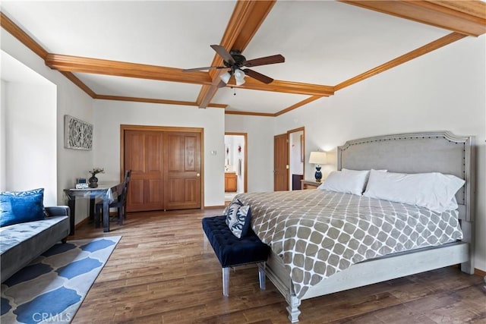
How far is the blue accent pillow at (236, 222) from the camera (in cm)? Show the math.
Opposite edges: (238, 202), (238, 238)
Actual size: about 37.1 cm
Size in the image = 238 - 202 = 36 px
Focal length: about 230 px
Distance = focal length * actual size / size in the image = 230 * 37.1 / 36 = 237.0 cm
